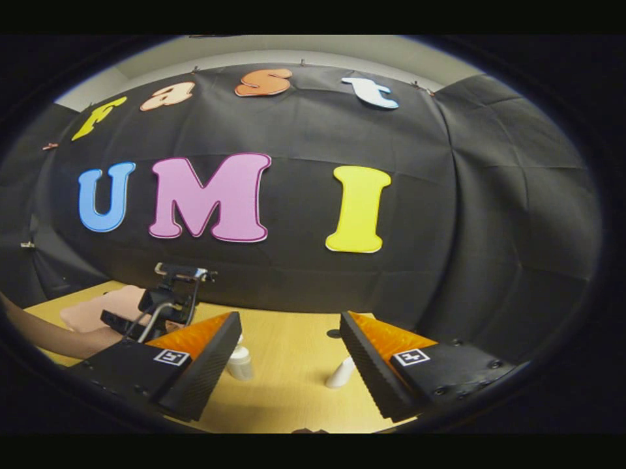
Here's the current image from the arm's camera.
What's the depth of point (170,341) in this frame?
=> Somewhere near 71 mm.
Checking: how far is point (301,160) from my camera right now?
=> About 493 mm from the camera.
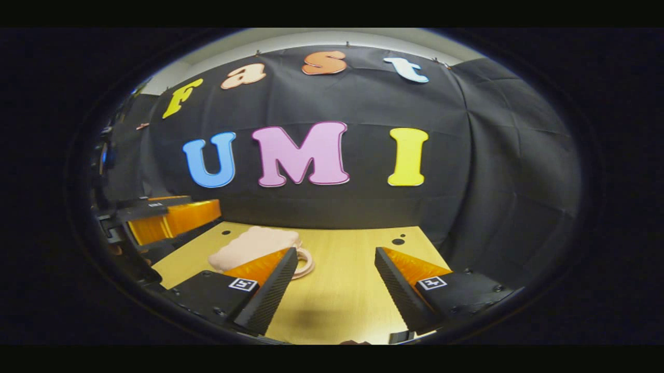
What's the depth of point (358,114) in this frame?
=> Somewhere near 504 mm.
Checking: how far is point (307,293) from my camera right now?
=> About 382 mm from the camera.
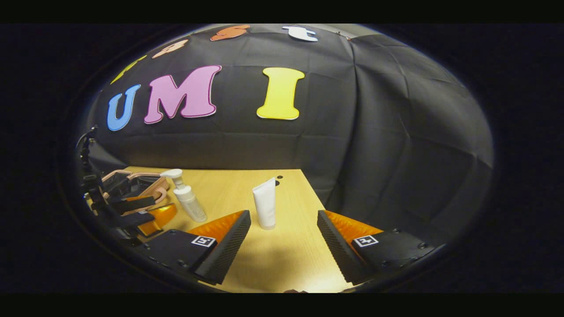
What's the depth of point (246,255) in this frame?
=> Somewhere near 200 mm.
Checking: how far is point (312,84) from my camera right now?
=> About 419 mm from the camera.
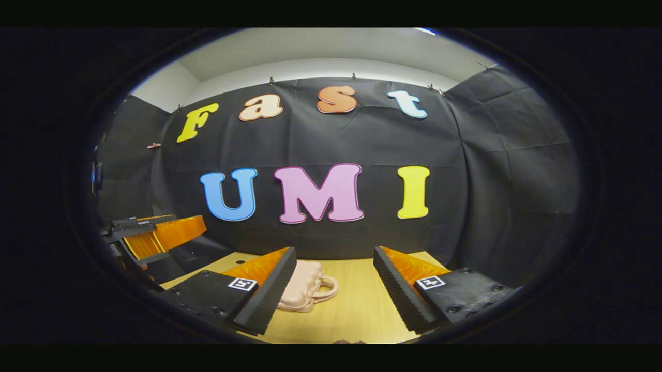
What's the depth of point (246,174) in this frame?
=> Somewhere near 658 mm.
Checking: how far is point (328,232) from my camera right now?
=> About 694 mm from the camera.
